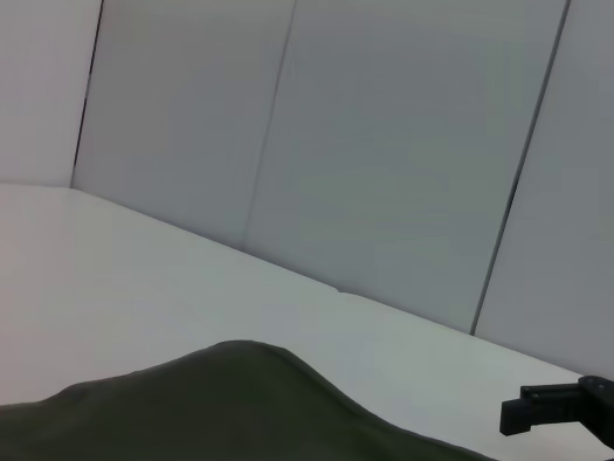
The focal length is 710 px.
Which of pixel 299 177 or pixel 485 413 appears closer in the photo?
pixel 485 413

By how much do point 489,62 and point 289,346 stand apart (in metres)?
0.437

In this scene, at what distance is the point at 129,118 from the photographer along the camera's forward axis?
1177mm

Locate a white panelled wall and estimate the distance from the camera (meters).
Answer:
(394, 143), 0.931 meters

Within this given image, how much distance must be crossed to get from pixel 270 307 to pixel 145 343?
230 millimetres

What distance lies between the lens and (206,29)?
1.095 meters

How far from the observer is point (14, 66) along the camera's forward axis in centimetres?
110.1

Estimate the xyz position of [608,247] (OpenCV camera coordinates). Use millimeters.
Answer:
(331, 19, 796)

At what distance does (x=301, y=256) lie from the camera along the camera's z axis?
101.2 cm

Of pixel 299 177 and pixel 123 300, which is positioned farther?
pixel 299 177

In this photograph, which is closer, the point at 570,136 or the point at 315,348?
the point at 315,348

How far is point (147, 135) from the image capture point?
3.806ft

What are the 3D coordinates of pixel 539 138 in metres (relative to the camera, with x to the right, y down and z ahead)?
(0.267, -0.105, 0.834)

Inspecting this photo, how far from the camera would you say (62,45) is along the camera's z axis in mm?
1155

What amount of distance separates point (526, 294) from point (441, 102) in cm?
25.6

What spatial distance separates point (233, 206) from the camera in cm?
107.8

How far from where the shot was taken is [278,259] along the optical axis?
1033 millimetres

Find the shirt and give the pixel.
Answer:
(216, 446)

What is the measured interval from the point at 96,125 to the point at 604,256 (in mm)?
825
